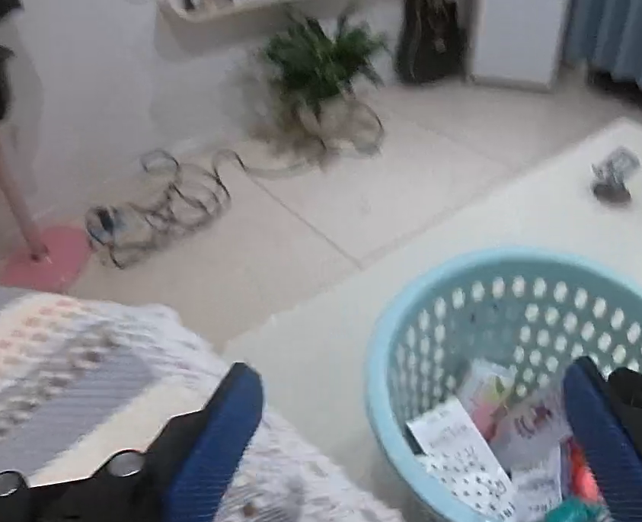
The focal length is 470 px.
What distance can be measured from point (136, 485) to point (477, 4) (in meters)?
2.38

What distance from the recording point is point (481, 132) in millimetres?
1838

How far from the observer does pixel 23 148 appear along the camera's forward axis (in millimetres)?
1353

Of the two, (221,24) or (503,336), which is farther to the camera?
(221,24)

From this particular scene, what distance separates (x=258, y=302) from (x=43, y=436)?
1028mm

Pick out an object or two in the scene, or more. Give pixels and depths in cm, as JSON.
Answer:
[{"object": "striped blanket", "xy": [33, 390], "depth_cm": 22.4}]

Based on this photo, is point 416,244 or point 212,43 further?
point 212,43

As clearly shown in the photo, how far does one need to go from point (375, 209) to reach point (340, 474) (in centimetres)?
133.3

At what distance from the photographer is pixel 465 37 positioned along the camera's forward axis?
7.195ft

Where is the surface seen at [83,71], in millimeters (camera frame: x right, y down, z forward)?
(-835, -613, 1350)

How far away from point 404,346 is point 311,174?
136.0 cm

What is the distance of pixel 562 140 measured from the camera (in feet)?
5.87

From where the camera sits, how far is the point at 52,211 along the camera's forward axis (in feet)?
5.03

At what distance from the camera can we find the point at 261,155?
177.8 cm

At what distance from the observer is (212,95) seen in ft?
5.63

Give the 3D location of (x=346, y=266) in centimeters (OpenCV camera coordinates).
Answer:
(7.0, 1.5, 130.8)

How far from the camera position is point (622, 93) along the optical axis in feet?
7.14

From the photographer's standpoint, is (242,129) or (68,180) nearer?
(68,180)
